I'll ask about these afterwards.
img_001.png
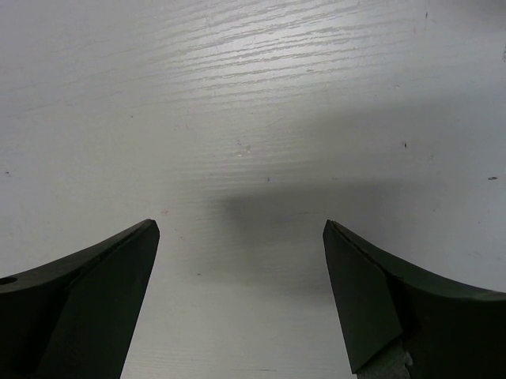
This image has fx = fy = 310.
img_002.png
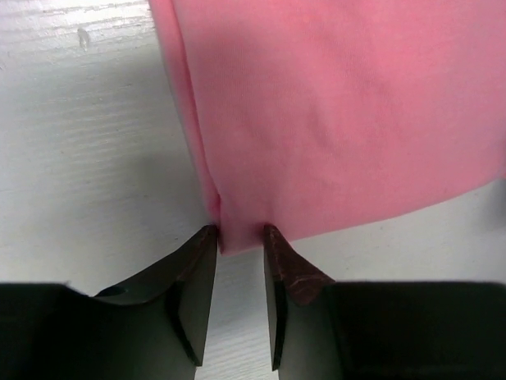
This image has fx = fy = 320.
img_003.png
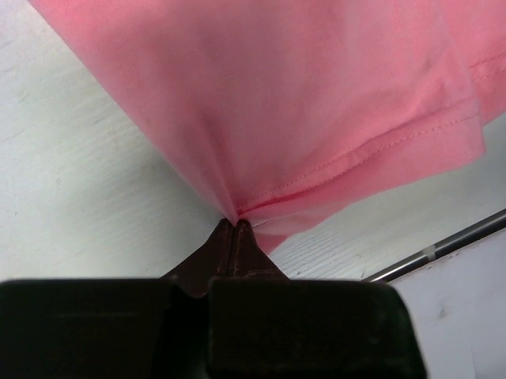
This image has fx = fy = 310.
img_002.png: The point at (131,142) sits 12.4 cm from the camera.
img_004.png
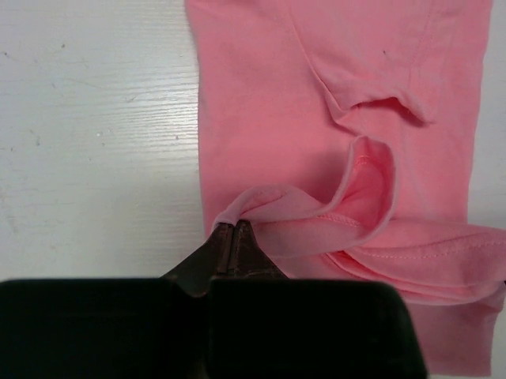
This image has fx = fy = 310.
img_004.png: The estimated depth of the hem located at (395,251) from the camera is 16.8 cm.
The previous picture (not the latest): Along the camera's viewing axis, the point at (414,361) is 2.9 cm out.
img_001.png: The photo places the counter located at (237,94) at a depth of 18.3 cm.
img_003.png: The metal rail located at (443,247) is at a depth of 20.0 cm.
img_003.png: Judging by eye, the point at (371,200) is 16.3 cm from the camera.
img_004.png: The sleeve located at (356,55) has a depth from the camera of 21.6 cm.
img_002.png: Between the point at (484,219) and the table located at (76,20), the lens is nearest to the table located at (76,20).
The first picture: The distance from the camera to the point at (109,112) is 20.2 cm.
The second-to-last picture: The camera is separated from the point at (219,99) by 11.4 cm.
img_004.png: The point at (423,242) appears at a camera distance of 16.5 cm.
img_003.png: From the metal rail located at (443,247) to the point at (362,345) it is 20.6 cm.
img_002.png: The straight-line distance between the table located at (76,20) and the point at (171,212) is 7.8 cm.
